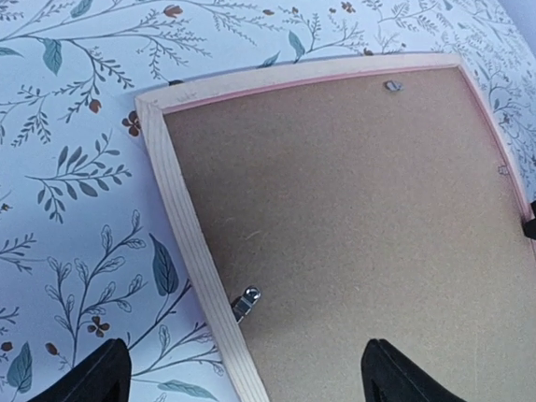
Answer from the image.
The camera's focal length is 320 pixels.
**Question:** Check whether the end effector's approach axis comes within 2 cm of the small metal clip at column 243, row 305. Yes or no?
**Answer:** No.

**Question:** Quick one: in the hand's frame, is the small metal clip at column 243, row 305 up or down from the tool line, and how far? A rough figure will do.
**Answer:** 4 cm down.

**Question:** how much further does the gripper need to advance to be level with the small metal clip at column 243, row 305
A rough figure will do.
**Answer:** 7 cm.

